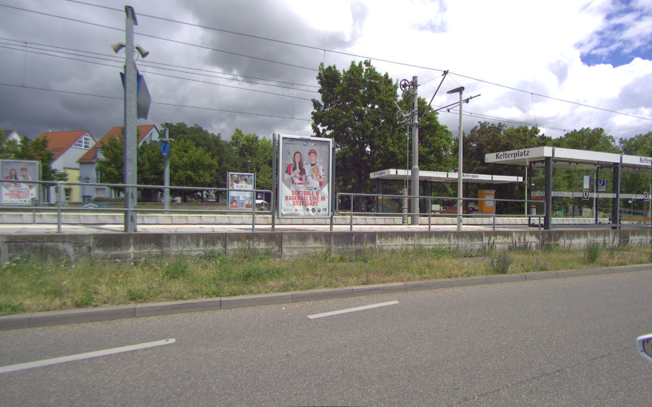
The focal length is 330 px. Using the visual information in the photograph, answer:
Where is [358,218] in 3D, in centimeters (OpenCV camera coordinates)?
(163, 68, 1818)

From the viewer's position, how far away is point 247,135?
61.2m

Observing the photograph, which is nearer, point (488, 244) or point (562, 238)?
point (488, 244)

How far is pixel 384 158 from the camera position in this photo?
2998cm

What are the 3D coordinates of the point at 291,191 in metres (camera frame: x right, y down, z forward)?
(-0.86, -0.31, 7.72)

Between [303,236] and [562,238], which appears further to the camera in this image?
[562,238]

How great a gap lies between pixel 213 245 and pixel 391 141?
924 inches

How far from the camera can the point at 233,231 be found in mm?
7254

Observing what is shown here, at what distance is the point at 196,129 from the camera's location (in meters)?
45.2

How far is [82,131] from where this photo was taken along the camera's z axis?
186 feet

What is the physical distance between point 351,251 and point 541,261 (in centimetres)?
426

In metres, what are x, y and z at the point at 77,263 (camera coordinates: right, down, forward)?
(-4.41, 0.97, 5.88)

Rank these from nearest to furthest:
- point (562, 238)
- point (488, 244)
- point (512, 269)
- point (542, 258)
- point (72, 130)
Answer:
1. point (512, 269)
2. point (542, 258)
3. point (488, 244)
4. point (562, 238)
5. point (72, 130)

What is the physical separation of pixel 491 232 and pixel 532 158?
339cm

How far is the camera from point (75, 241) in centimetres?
601

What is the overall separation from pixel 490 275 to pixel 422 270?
132 cm

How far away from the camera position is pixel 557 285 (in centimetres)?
636

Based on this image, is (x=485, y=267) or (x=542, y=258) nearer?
(x=485, y=267)

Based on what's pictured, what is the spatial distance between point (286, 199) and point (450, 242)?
4.84 meters

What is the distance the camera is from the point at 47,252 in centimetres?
585

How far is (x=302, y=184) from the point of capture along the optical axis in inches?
308

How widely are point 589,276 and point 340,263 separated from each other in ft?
18.3

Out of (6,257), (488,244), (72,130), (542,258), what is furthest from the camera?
(72,130)
